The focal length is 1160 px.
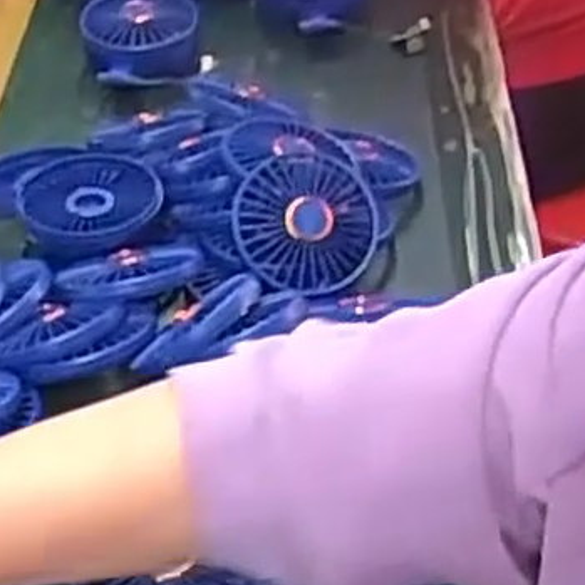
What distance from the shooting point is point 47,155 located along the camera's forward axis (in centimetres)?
78.0

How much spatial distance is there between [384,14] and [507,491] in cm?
61.1

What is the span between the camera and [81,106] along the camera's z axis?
0.859 meters

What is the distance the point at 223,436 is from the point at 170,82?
47.7cm

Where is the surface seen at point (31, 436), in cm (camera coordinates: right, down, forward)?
(-10.3, 5.7, 45.4)

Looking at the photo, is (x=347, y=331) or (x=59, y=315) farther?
(x=59, y=315)

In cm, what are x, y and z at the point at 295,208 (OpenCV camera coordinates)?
(0.2, -4.9, 68.7)

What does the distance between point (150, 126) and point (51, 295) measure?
0.539 ft

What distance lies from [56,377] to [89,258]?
0.105m

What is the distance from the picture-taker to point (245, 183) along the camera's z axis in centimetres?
68.9

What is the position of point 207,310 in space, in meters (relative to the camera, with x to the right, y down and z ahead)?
(-0.045, 0.010, 0.612)

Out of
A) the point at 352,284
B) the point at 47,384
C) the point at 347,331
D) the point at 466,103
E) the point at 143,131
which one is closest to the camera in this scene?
the point at 347,331

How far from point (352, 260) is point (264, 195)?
0.065 meters

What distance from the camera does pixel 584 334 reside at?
0.339 metres

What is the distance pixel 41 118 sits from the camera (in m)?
0.853

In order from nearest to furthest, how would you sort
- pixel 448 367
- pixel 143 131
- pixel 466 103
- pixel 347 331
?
pixel 448 367, pixel 347 331, pixel 143 131, pixel 466 103

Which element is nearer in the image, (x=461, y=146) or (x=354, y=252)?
(x=354, y=252)

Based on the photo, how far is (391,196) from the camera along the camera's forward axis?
758 millimetres

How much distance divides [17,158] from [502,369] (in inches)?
19.61

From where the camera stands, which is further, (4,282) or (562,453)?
(4,282)

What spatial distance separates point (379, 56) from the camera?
91.8 cm

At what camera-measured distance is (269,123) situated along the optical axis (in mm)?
754

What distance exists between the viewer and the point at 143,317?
25.66 inches
